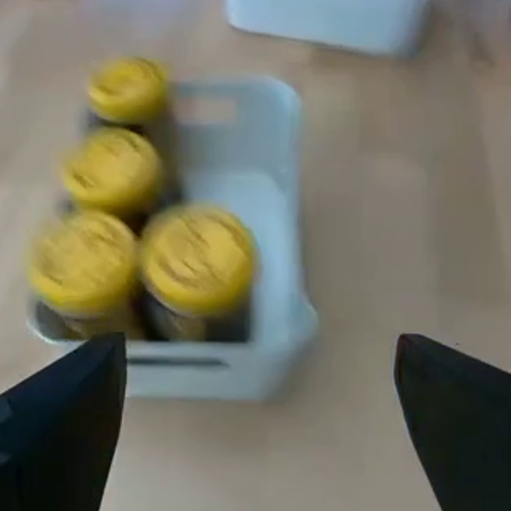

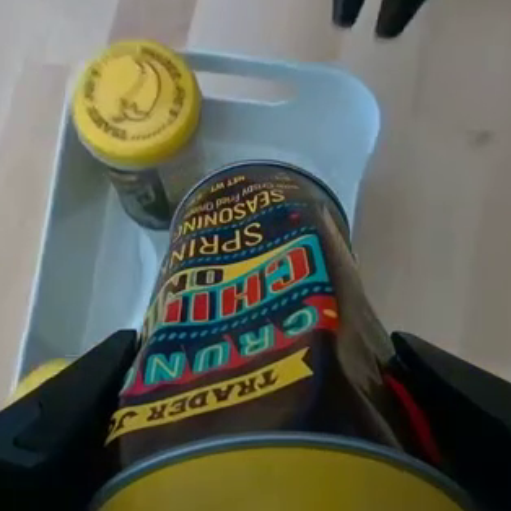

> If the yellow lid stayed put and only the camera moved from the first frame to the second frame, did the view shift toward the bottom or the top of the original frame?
the bottom
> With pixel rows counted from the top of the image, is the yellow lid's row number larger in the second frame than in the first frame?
no
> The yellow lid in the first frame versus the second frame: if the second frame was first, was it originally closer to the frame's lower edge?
no
